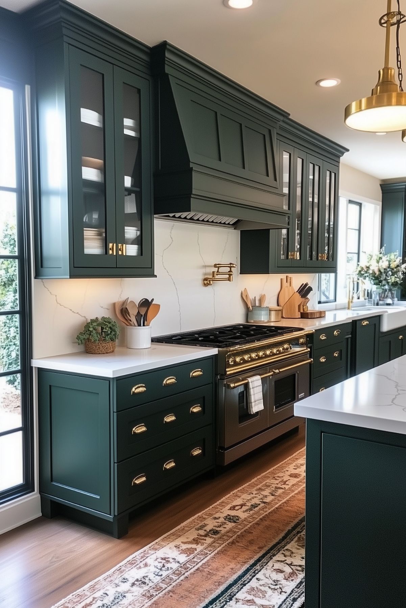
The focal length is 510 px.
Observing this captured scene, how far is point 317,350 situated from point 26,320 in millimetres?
2719

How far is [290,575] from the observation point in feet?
7.59

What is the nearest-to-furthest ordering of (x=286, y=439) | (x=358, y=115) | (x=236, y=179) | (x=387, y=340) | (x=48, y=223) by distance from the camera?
(x=358, y=115), (x=48, y=223), (x=236, y=179), (x=286, y=439), (x=387, y=340)

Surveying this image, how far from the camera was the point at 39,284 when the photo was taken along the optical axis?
2820 mm

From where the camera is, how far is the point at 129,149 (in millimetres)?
3035

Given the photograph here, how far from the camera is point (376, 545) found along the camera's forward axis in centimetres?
169

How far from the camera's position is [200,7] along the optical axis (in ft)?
8.36

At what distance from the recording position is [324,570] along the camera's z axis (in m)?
1.79

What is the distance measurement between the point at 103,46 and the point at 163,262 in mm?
1457

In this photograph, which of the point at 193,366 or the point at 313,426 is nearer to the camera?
the point at 313,426

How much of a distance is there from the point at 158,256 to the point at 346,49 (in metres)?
1.78

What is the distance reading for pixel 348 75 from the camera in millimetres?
3426

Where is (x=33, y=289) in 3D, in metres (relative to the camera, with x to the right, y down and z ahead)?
(-0.94, -0.08, 2.80)

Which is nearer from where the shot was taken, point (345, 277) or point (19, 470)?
point (19, 470)

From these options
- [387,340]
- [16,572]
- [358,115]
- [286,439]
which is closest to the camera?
[358,115]

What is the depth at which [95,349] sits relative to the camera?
2959mm

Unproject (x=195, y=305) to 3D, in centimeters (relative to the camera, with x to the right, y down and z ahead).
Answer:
(-6, 1, 404)

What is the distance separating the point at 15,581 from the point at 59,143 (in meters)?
2.11

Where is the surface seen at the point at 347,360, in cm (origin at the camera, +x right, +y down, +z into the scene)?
(149, 59, 523)

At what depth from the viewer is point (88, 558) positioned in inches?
95.8

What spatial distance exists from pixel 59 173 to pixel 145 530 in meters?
1.95

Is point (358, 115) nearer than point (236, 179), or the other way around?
point (358, 115)

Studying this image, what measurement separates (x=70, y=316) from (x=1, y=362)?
475mm
